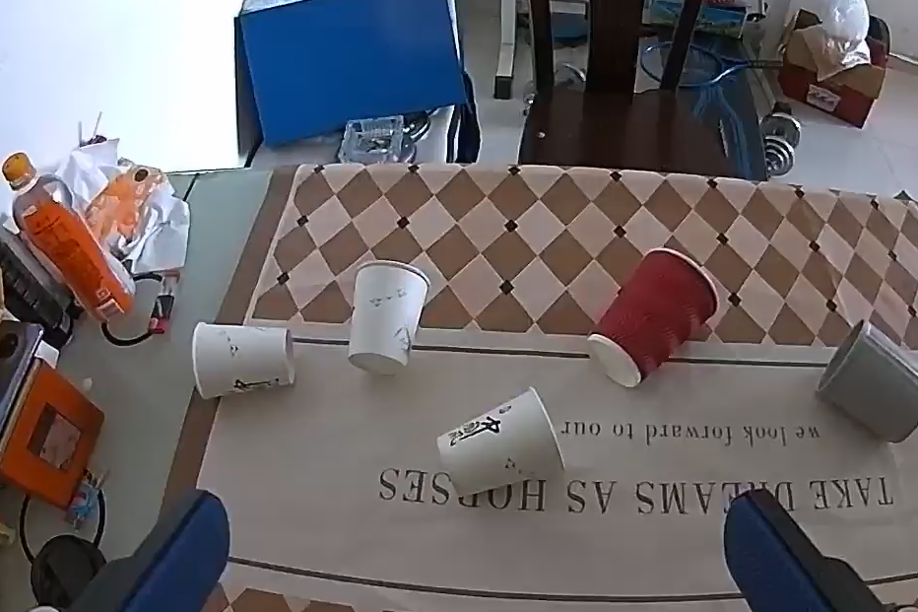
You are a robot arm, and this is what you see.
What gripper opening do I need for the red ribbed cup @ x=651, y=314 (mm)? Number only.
77
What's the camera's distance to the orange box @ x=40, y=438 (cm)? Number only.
45.9
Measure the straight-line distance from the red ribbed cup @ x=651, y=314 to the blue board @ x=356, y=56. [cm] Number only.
93.2
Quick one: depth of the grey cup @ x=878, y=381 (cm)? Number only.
46.6
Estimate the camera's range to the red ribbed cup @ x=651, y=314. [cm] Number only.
52.0
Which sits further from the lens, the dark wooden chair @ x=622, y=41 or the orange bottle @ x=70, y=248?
dark wooden chair
